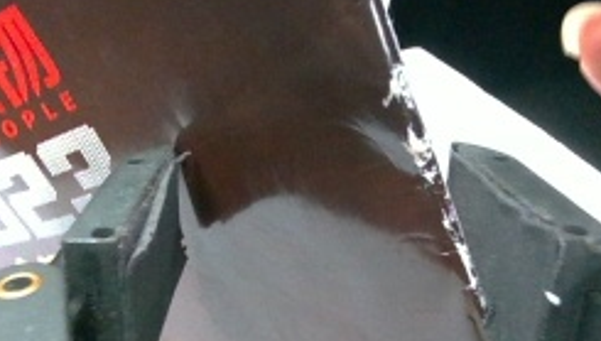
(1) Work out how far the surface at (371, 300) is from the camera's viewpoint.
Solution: 4.8 in.
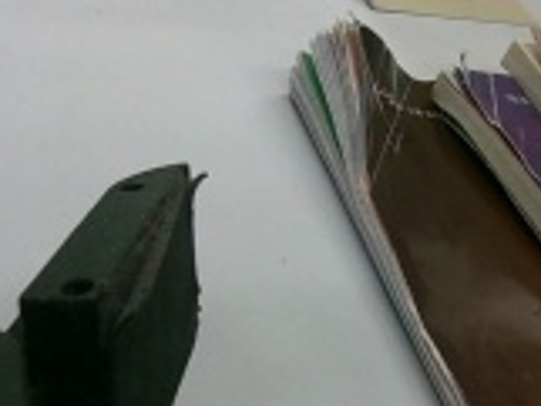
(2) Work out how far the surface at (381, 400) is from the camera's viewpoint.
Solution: 5.9 in.
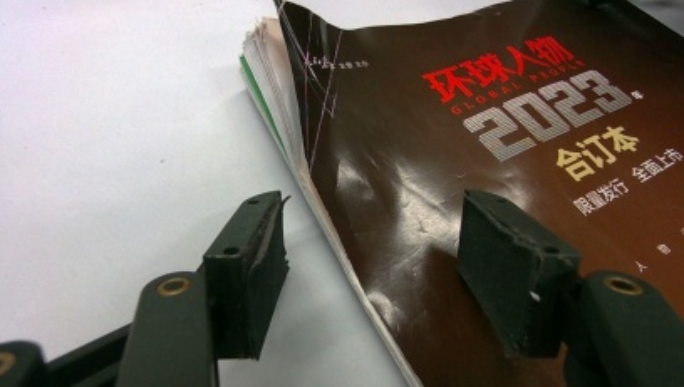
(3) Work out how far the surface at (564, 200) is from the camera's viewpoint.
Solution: 4.7 in.
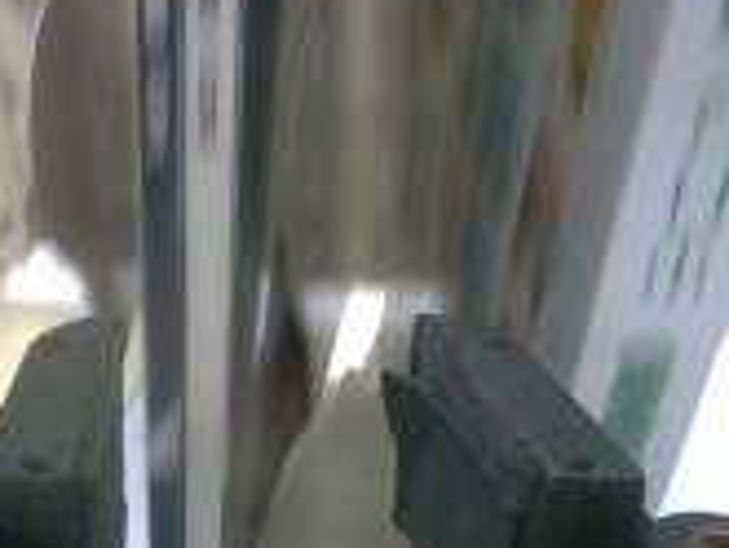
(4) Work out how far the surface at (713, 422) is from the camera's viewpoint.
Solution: 13.8 in.
